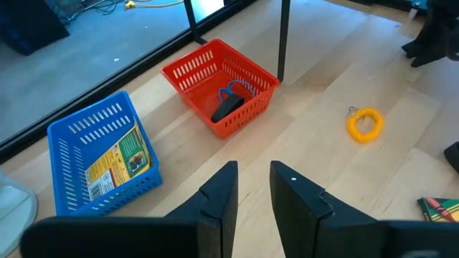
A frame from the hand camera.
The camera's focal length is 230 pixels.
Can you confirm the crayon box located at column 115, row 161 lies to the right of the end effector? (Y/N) N
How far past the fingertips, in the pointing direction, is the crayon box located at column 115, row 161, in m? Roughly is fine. 0.17
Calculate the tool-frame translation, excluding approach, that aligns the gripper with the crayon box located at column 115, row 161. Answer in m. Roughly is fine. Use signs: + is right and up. [-0.16, -0.08]
